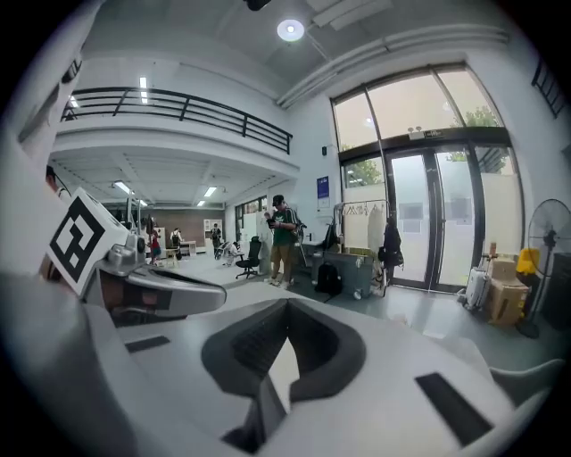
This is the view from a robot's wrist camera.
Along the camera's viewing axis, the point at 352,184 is 8.6 ft out.
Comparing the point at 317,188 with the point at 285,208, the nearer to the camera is the point at 285,208.
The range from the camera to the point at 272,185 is 13.2 ft.
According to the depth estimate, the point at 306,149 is 10.0 ft from the camera.
